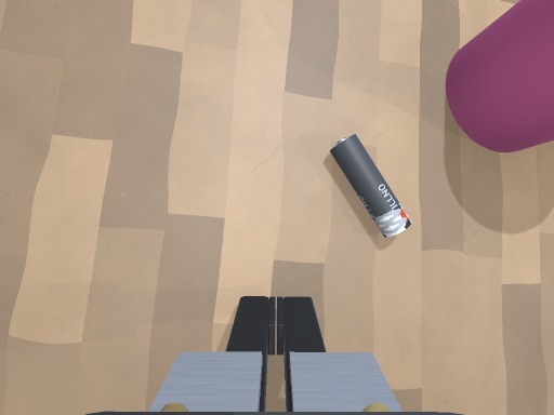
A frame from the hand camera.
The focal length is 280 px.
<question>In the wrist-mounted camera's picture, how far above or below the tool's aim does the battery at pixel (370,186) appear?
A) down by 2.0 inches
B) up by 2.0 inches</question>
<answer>B)</answer>
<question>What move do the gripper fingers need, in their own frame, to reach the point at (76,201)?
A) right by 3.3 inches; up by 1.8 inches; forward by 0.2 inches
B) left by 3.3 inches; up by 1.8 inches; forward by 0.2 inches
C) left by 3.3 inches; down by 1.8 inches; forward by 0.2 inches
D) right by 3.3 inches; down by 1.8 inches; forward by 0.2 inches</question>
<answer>B)</answer>
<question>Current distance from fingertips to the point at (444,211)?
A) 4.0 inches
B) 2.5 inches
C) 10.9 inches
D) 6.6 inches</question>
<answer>A)</answer>
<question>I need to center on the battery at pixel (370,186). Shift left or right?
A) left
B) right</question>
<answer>B)</answer>
